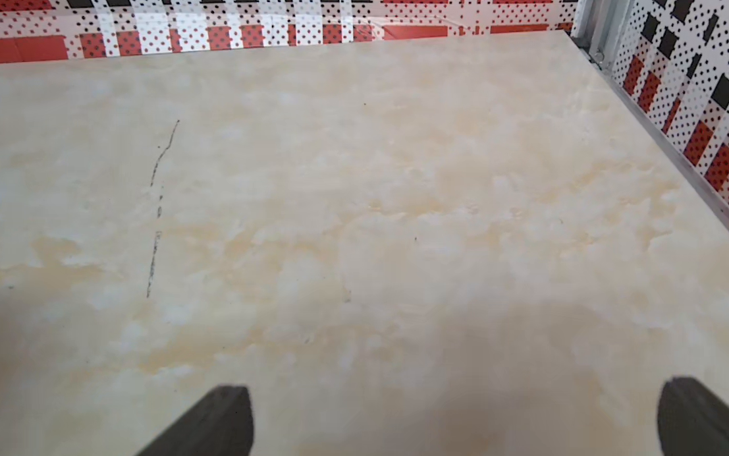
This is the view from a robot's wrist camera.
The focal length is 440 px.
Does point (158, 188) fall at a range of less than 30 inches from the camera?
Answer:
yep
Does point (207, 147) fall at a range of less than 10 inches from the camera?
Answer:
nope
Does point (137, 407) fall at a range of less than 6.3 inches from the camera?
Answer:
nope
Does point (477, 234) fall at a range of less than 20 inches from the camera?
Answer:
yep
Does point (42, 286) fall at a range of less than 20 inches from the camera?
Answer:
yep
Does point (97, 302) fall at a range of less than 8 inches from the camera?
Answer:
nope
